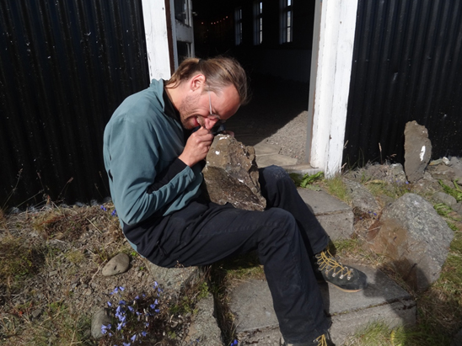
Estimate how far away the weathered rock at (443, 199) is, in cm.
345.3
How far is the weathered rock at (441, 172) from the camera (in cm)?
399.2
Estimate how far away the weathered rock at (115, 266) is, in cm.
222.9
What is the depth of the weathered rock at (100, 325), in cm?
177.1
